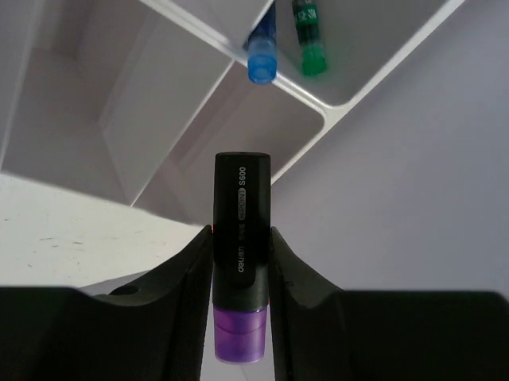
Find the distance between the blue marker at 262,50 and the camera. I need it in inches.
3.9 inches
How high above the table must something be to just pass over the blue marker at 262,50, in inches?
4.8 inches
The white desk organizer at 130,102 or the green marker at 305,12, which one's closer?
The green marker
